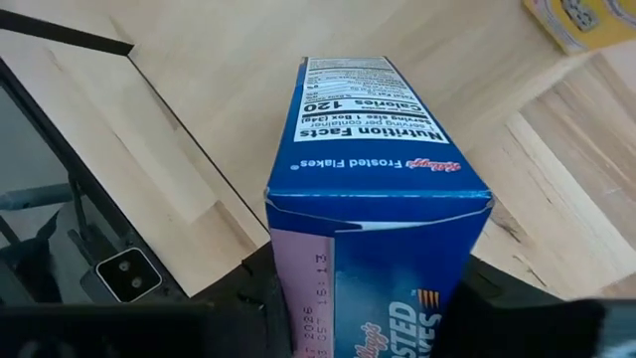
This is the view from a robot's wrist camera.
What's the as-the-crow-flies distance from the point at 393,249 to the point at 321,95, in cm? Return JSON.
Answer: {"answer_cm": 5.4}
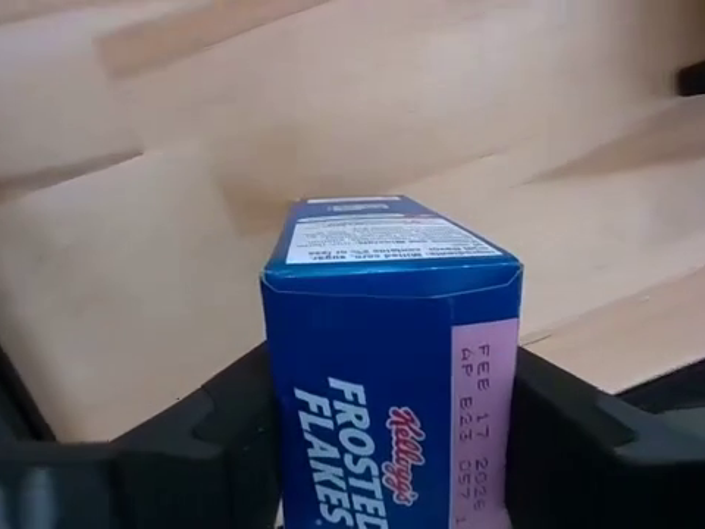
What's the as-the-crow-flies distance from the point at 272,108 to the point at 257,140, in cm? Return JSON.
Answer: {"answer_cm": 1.4}
